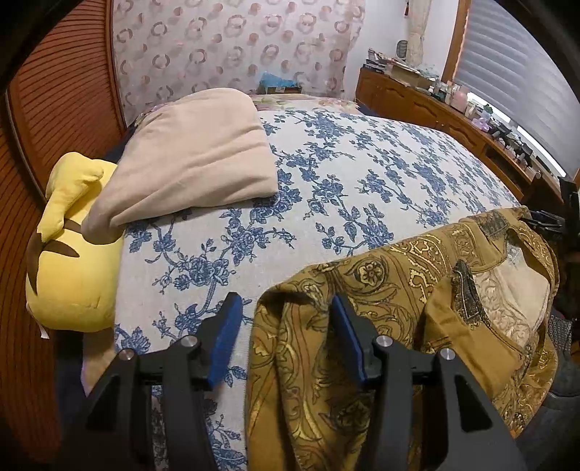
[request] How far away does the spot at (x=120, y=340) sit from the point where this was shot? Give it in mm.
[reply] About 101 millimeters
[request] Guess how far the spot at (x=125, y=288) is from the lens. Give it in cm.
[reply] About 12.4 centimeters
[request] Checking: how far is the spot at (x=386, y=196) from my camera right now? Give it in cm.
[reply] About 21.4 centimeters
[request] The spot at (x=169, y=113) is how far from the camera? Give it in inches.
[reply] About 8.3 inches
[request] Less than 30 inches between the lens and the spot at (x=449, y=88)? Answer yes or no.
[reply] No
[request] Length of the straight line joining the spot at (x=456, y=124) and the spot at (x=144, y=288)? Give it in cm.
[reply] About 174.6 centimeters
